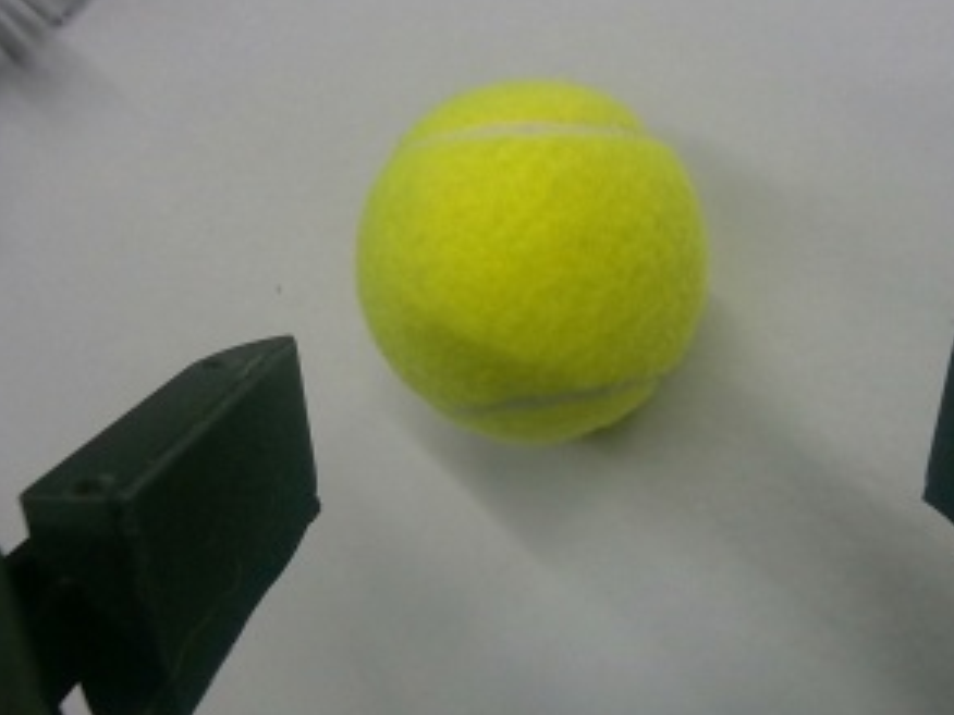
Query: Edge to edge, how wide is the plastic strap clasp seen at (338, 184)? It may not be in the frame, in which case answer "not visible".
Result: not visible
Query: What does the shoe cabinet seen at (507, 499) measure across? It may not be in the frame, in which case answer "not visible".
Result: not visible
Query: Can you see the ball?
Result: yes
